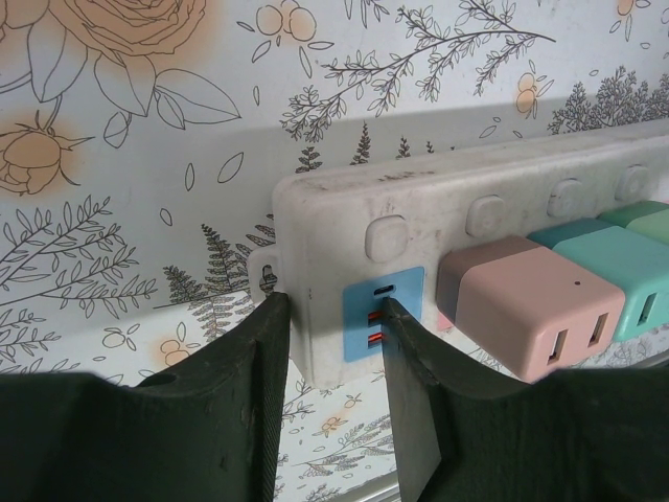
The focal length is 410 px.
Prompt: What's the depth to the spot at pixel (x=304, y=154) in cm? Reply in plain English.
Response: That's 14.5 cm.

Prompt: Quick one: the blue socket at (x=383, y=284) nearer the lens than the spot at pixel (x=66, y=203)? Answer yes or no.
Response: no

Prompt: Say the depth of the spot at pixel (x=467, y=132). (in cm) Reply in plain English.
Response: Maybe 17.0 cm.

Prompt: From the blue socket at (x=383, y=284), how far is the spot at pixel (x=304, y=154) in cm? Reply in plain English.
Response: Somewhere around 5.4 cm.

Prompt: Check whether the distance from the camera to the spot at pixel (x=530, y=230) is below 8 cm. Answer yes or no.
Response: no

